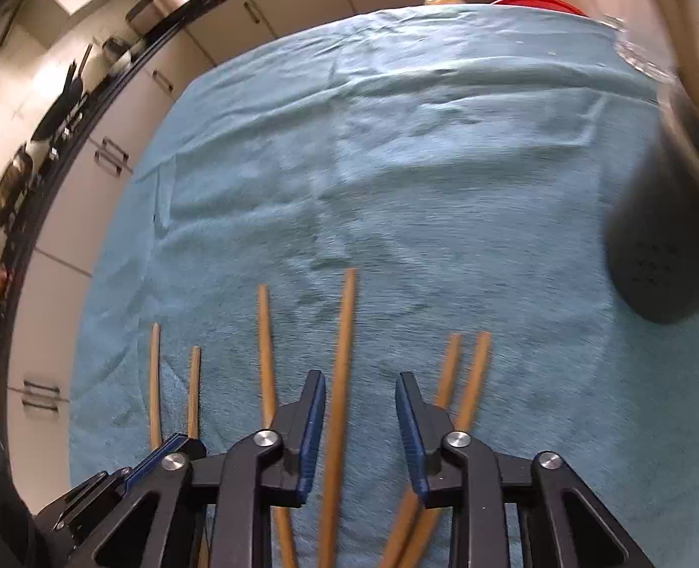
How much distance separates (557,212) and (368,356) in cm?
12.5

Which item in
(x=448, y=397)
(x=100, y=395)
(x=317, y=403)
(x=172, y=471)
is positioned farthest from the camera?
(x=100, y=395)

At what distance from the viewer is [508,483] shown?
61 mm

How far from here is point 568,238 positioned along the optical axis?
127 millimetres

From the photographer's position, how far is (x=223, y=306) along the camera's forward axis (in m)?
0.180

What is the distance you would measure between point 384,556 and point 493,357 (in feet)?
0.348

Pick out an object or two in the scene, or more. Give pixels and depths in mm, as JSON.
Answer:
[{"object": "single chopstick", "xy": [341, 354], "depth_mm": 144}]

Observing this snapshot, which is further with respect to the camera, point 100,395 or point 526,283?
point 100,395

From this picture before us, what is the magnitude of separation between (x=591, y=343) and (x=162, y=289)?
276mm

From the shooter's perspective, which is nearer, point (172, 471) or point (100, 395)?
point (172, 471)

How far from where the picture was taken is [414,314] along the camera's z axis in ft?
0.462

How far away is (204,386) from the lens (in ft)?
0.543

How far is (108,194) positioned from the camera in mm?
750

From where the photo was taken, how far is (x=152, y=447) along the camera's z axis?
160 mm

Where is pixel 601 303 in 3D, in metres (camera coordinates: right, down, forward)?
(0.120, 0.008, 0.111)

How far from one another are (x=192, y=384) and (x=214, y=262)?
0.082 m

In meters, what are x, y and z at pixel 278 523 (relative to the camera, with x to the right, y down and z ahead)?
(-0.037, 0.121, 0.120)

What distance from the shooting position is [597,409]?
0.096m
